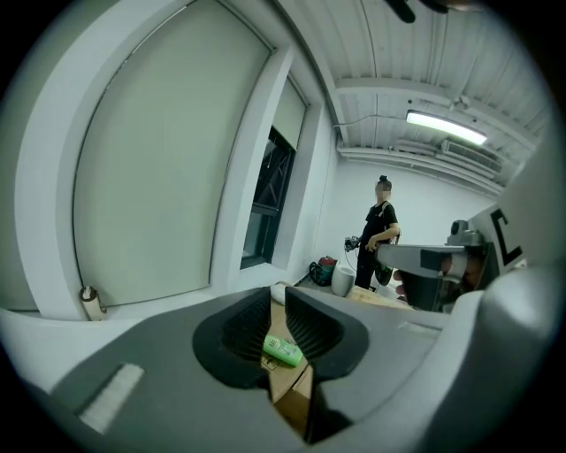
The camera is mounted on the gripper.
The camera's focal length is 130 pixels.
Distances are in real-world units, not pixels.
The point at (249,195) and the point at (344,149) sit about 2.379 metres from each other.
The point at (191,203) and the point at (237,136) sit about 0.527 metres from each other.
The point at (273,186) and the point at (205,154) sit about 1.030 metres from each other.
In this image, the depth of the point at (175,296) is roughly 0.669 metres.
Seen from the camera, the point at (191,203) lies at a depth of 0.666 metres.
